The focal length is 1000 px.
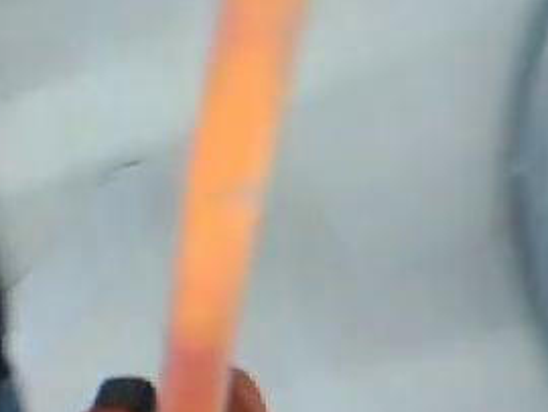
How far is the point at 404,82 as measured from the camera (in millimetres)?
289

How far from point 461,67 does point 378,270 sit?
6.2 cm

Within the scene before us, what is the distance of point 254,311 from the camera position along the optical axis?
0.927ft

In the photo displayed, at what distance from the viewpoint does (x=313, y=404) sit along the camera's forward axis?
0.28m

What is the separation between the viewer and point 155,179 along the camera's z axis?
293mm

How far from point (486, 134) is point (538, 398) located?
0.07 m

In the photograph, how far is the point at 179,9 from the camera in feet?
0.99

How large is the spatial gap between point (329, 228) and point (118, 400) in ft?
0.60

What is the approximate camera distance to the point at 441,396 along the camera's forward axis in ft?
0.89

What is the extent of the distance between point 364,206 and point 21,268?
10.2cm

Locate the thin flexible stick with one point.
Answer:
[234, 206]

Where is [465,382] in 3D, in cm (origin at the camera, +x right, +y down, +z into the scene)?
(5.0, 4.6, 27.2)

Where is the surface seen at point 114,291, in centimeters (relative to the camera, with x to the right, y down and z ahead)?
(-4.6, 2.5, 28.8)

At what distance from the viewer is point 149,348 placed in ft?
0.93

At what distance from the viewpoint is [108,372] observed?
28.5cm
